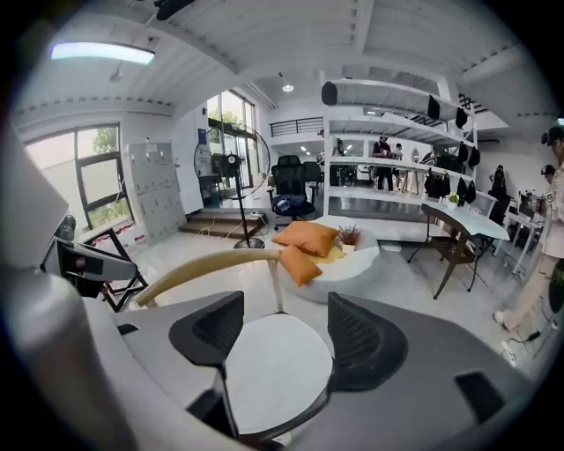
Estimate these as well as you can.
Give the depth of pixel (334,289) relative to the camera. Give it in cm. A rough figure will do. 82 cm
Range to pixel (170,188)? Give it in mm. 2296 mm
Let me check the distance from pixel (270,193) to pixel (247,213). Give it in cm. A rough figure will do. 100 cm
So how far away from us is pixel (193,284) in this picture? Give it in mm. 1195 mm
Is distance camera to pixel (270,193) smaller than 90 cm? no
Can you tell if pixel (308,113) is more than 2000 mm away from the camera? yes
